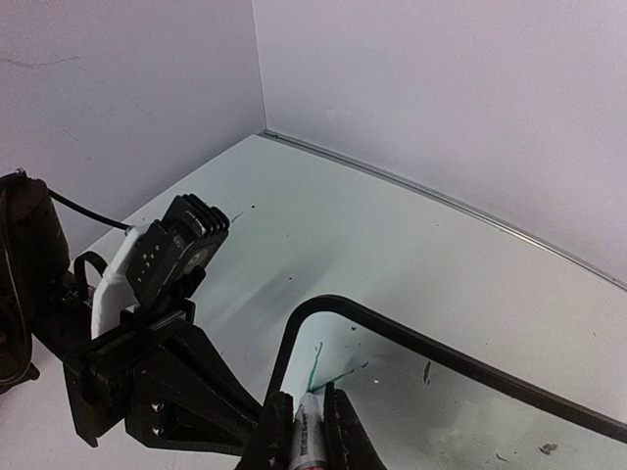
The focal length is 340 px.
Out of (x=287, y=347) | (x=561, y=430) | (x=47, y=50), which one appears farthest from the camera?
(x=47, y=50)

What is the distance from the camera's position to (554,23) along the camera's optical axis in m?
0.252

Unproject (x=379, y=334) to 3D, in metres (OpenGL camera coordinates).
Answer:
(0.026, -0.035, -0.117)

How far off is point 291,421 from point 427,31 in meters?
0.453

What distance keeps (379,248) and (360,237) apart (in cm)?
3.0

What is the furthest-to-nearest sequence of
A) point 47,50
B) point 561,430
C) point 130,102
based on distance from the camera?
1. point 130,102
2. point 47,50
3. point 561,430

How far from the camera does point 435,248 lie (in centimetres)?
40.1

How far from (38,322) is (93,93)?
1.140ft

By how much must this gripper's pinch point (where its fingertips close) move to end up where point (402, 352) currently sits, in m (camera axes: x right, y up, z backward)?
(0.032, 0.010, -0.019)

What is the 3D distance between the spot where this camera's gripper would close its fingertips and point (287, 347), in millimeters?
45

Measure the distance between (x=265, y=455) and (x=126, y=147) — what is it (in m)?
0.508

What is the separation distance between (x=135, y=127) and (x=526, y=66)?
541 mm

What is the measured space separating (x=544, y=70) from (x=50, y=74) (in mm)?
604

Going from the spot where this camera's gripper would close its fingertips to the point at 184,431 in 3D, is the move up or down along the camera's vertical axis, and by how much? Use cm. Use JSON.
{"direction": "down", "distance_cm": 5.7}

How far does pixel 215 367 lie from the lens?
168 millimetres

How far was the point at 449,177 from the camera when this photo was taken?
476 millimetres

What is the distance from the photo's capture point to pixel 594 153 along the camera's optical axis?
30.0cm

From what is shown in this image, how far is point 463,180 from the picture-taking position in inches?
18.13

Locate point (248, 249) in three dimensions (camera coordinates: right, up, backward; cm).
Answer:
(-7.3, -1.6, -41.9)

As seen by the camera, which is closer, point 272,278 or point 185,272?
point 185,272

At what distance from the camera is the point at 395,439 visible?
0.385ft

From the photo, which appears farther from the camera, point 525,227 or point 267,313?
point 525,227

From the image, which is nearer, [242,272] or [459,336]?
[459,336]

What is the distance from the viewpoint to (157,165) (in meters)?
0.515

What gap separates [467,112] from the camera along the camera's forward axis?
395 millimetres

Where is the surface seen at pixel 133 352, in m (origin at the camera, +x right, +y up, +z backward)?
(-0.086, -0.058, -0.147)

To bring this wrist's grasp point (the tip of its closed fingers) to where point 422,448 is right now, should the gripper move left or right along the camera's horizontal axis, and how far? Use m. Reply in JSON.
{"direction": "right", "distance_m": 0.044}
